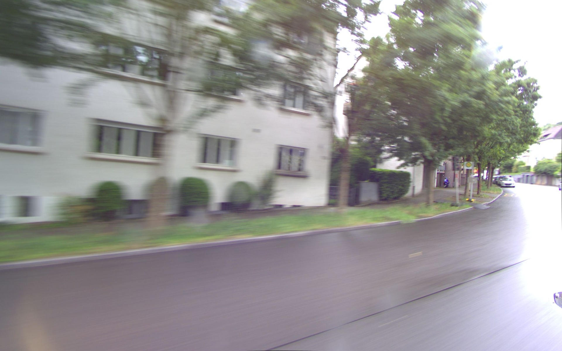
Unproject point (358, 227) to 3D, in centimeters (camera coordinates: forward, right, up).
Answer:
(956, 249, -159)

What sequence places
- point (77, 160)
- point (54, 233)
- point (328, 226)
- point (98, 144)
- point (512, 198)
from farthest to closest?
point (512, 198) → point (98, 144) → point (77, 160) → point (328, 226) → point (54, 233)

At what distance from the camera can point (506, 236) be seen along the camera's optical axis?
7833mm

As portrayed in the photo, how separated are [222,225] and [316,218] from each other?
11.0ft

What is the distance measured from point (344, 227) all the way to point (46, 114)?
34.0 feet

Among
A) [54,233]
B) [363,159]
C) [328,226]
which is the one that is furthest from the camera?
[363,159]

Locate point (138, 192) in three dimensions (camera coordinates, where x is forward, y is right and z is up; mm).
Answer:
(10830, -5438, -522)

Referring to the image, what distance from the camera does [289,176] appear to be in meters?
13.8

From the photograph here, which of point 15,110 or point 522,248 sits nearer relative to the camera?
point 522,248

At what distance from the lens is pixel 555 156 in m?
60.9

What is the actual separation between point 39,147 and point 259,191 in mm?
7898

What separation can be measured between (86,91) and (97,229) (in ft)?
16.1

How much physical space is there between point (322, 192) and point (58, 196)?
1077 cm

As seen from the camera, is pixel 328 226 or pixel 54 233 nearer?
pixel 54 233

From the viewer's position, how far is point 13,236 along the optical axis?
673 cm

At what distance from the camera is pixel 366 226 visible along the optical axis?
966 cm

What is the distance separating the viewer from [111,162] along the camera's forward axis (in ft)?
34.1

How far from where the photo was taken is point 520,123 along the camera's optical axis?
1824 cm

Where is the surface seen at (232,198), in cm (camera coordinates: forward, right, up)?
(1181, -208, -82)

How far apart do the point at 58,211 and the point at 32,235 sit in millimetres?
3091

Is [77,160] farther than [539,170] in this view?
No

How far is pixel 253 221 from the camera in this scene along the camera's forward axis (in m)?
8.98

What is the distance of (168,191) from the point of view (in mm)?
10633
